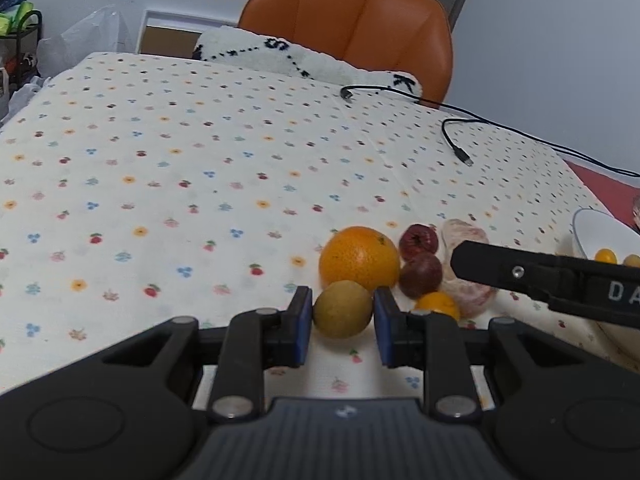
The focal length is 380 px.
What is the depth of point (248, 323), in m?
0.098
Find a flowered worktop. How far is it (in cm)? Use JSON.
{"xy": [144, 180], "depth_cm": 21.7}
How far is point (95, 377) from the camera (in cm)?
5.9
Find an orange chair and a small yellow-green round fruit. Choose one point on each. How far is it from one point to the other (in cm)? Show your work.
Orange chair: at (350, 11), depth ≈ 79.8 cm
Small yellow-green round fruit: at (343, 308), depth ≈ 14.3 cm
Difference in the image plane ≈ 48.4 cm
Depth difference = 79.8 - 14.3 = 65.5 cm
Distance = sqrt(difference in the image plane^2 + depth difference^2) = sqrt(48.4^2 + 65.5^2) = 81.4 cm
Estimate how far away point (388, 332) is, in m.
0.108
